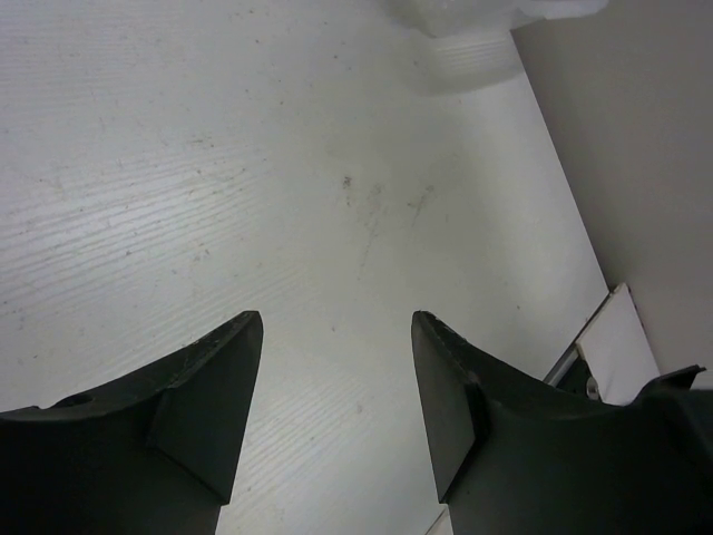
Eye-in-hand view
the surface at 640,149 depth from viewpoint = 56.3 centimetres
the surface at 157,343 depth from viewpoint = 23.8 centimetres
the surface at 452,484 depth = 9.4 centimetres
3D dist the surface at 452,484 to the surface at 236,447 = 6.0 centimetres
distance from camera to the surface at 665,32 = 50.5 centimetres
measured depth of the surface at 226,417 = 11.1 centimetres
farther target (the surface at 39,326, the surface at 236,447) = The surface at 39,326
the surface at 665,32 distance from the surface at 157,343 = 63.4 centimetres
